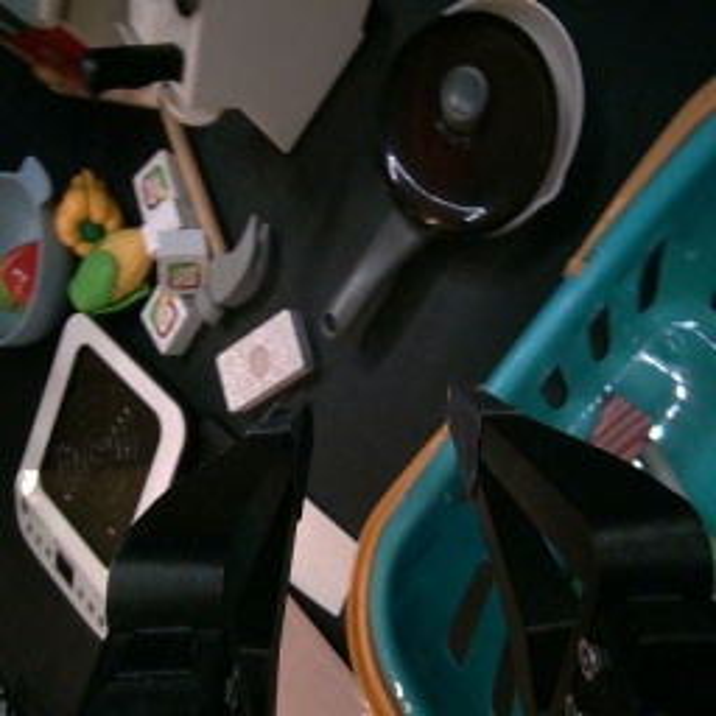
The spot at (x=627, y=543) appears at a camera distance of 7.1 centimeters.
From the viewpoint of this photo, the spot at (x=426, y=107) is 27.0 centimeters away.
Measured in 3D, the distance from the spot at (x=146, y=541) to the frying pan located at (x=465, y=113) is 23.7 centimeters.
